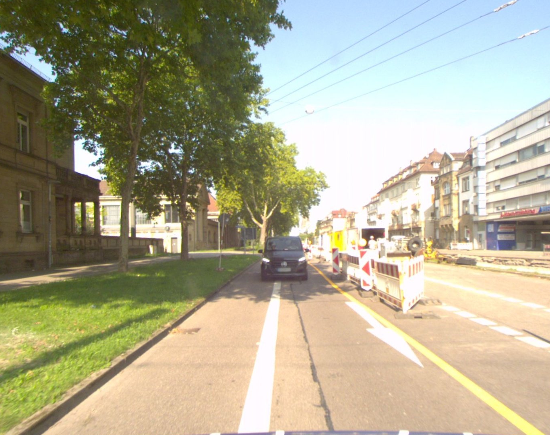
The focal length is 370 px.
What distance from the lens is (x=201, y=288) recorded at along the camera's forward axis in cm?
1210

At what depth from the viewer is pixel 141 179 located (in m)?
28.0

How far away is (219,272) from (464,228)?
165ft

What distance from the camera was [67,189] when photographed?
2123 centimetres

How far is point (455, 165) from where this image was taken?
58686mm

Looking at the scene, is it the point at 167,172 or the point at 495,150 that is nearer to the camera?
the point at 167,172

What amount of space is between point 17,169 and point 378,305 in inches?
671

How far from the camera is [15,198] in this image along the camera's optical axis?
16.9 m

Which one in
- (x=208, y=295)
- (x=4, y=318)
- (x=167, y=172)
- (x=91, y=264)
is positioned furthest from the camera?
(x=167, y=172)

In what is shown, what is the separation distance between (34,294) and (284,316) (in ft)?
23.6

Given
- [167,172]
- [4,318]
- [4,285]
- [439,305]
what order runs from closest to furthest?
[4,318]
[439,305]
[4,285]
[167,172]

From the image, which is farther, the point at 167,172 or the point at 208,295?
the point at 167,172

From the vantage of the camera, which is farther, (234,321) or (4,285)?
(4,285)

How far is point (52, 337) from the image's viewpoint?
594 cm

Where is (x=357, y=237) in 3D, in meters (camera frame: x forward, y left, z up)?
(30.84, -7.00, -1.77)

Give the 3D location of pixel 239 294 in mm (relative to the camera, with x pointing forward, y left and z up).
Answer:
(12104, 1177, -2597)

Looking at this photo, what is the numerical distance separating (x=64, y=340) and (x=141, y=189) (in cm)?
2070

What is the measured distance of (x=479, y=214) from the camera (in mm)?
49477

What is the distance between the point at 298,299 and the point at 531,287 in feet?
22.8

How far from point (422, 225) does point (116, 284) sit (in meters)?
70.4

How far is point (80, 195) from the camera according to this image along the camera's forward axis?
2264cm

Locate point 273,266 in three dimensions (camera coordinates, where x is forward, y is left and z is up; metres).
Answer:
(14.22, 0.05, -1.94)

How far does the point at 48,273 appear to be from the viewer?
1713 centimetres
